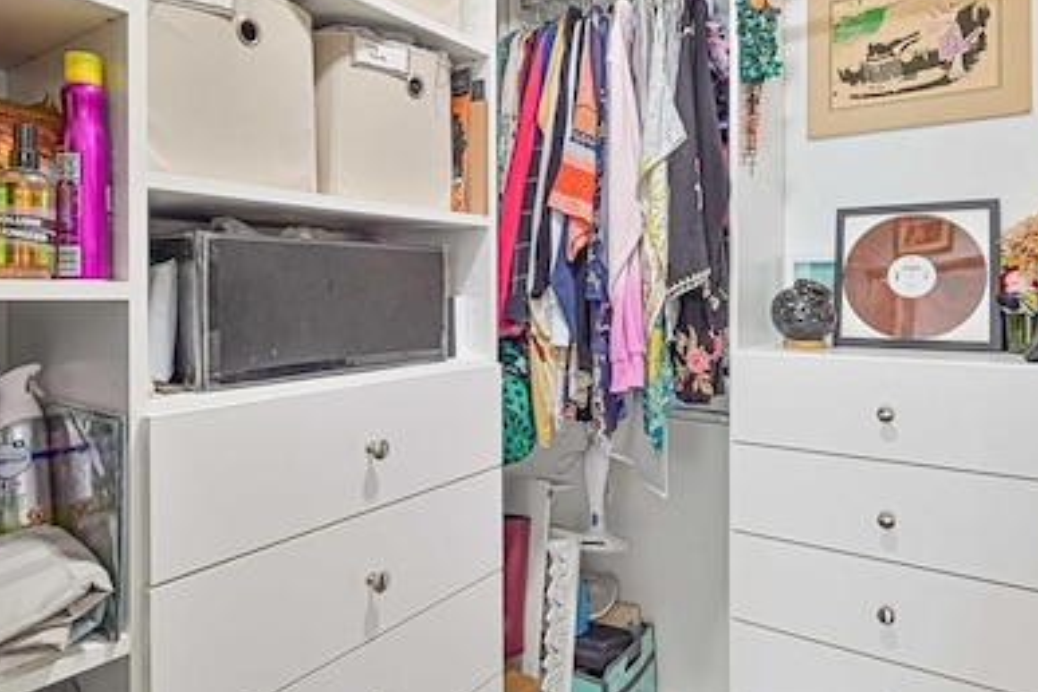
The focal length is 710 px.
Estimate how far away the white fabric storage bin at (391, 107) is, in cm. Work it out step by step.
Edges: (383, 35), (383, 203)
Actual size ≈ 28.0 cm
Size in the image = 203 - 35 = 168 px
Depth = focal length · actual size / size in the image = 710 · 28.0 / 168 = 118.3 cm
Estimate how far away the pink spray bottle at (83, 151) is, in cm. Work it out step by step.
Edges: (85, 50), (83, 280)
Actual size ≈ 26.5 cm
Size in the image = √((85 - 83)² + (280 - 50)²) = 230 px
Depth = focal length · actual size / size in the image = 710 · 26.5 / 230 = 81.8 cm
